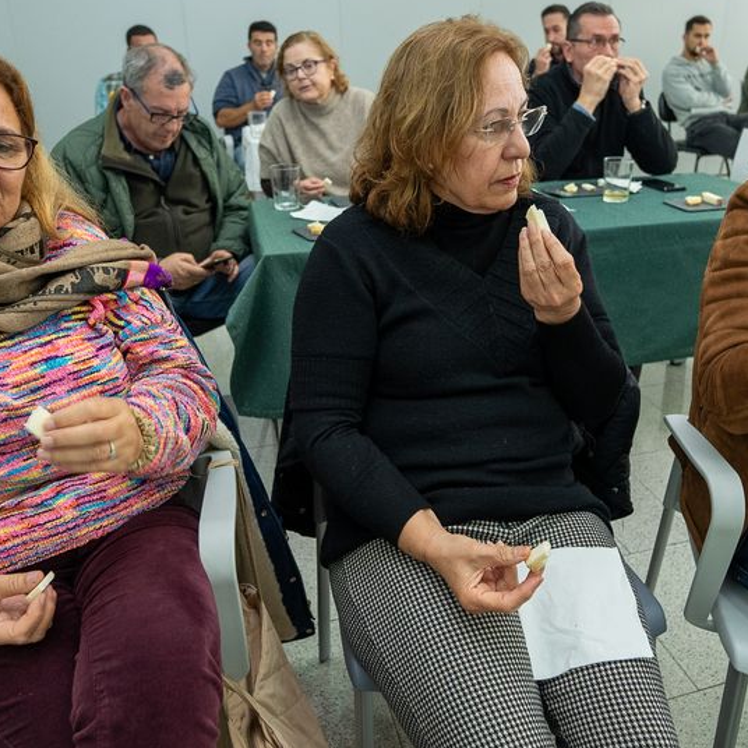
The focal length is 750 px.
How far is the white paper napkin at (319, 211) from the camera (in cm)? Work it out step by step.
Edges: (290, 216), (348, 206)
Physical size: about 20.1 cm
Size in pixels = sqrt((348 - 290)^2 + (216 - 206)^2) = 59 px
Depth = focal length * physical size / size in pixels = 750 * 20.1 / 59 = 255.5 cm
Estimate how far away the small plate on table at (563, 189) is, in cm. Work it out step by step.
Edges: (536, 191), (601, 187)
Physical size: about 25.7 cm
Size in pixels = sqrt((601 - 536)^2 + (191 - 187)^2) = 65 px
Depth = focal length * physical size / size in pixels = 750 * 25.7 / 65 = 296.5 cm
